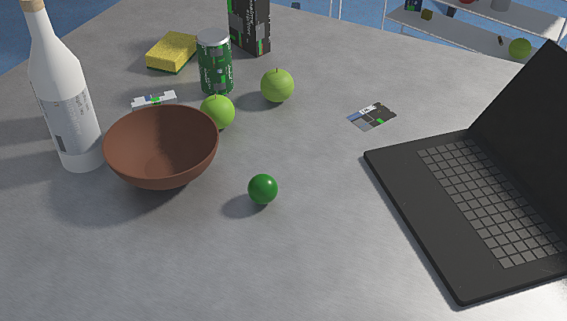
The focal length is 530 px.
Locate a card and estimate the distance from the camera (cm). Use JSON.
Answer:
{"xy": [371, 116], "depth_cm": 103.2}

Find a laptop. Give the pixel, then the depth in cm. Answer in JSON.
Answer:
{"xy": [515, 182], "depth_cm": 88.4}

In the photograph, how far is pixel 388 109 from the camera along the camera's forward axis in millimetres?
1048

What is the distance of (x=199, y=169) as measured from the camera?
841 mm

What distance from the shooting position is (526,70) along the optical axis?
92.2cm

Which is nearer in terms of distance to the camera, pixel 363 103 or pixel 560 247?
pixel 560 247

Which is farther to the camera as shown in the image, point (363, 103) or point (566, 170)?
point (363, 103)

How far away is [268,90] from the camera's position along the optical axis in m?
1.030

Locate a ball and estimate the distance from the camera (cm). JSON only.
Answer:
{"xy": [262, 189], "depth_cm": 83.0}

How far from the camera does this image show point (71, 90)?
81.6cm

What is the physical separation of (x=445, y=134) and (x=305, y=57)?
0.371 metres

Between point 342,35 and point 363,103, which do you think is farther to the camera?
point 342,35

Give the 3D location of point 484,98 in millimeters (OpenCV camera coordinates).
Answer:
(407, -124, 1078)

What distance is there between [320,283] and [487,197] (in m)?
0.318

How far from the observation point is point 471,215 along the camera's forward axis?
83.0 cm

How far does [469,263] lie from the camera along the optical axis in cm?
76.4

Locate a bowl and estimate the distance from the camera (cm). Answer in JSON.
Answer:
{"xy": [161, 145], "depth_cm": 95.7}

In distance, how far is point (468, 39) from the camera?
208.4cm

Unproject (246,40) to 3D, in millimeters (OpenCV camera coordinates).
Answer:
(-82, -264, 1184)

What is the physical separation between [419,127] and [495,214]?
0.240m

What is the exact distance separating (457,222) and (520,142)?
0.198 m
